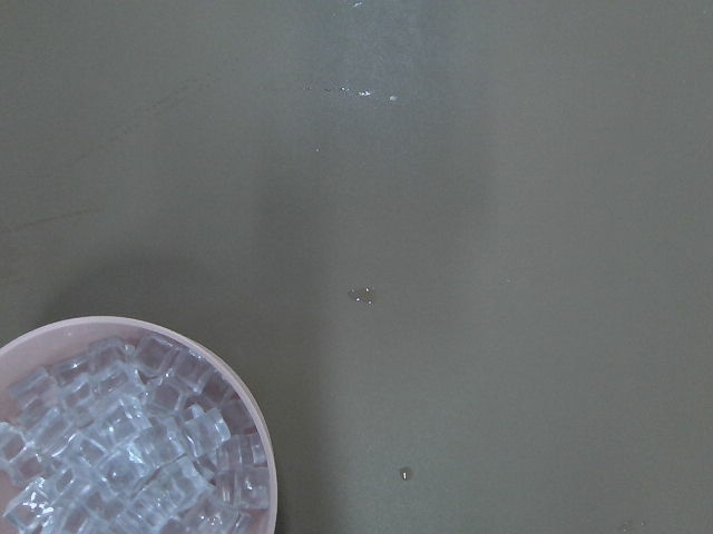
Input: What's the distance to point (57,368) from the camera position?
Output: 33.1 centimetres
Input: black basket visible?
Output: no
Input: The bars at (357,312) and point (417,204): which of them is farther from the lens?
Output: not in view
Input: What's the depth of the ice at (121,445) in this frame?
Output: 32.0 centimetres
